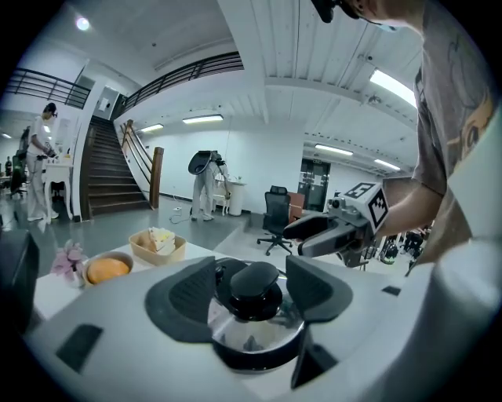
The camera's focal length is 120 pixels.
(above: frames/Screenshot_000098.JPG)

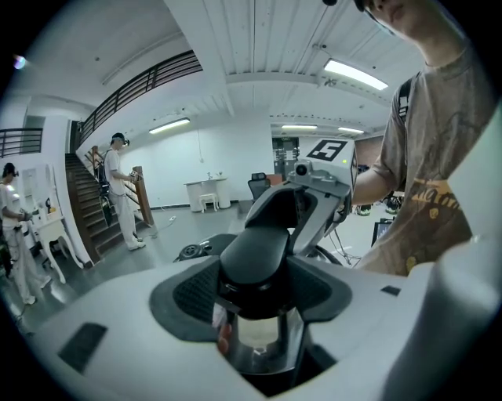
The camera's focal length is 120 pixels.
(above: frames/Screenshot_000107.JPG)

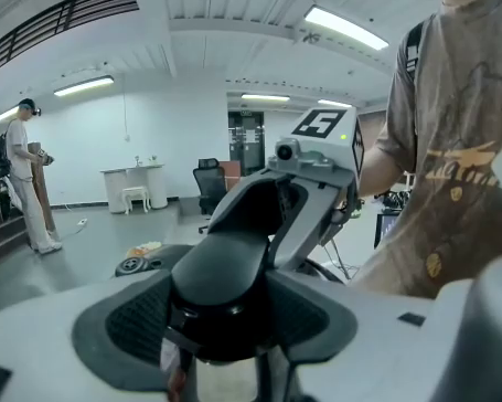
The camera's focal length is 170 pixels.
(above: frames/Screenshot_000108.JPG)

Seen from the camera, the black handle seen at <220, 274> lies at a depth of 0.1 meters.
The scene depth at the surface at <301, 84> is 3.7 meters.
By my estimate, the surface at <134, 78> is 2.1 meters from the camera.
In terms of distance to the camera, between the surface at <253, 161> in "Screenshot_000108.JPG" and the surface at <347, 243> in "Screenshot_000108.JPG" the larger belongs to the surface at <253, 161> in "Screenshot_000108.JPG".
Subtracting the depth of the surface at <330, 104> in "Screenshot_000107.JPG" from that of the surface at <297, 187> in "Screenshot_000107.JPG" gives -2.2 meters.
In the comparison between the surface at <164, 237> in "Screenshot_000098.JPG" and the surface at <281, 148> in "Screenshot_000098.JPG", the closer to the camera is the surface at <164, 237> in "Screenshot_000098.JPG".
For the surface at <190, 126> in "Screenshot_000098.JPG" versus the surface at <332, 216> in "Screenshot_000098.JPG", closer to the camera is the surface at <332, 216> in "Screenshot_000098.JPG".
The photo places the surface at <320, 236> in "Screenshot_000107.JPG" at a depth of 0.1 meters.
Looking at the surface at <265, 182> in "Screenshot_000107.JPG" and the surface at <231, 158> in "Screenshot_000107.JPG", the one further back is the surface at <231, 158> in "Screenshot_000107.JPG".
